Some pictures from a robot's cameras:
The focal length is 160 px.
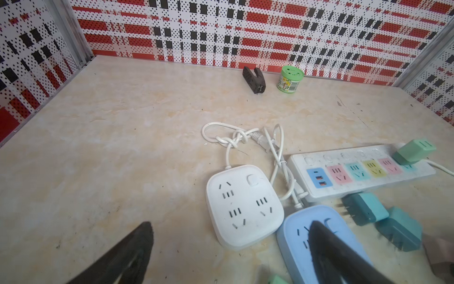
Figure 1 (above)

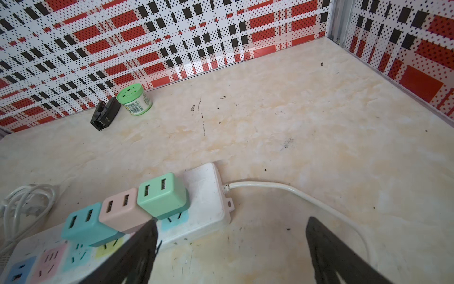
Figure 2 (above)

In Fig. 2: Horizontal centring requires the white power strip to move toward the right.
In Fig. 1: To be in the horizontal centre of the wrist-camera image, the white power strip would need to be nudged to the left.
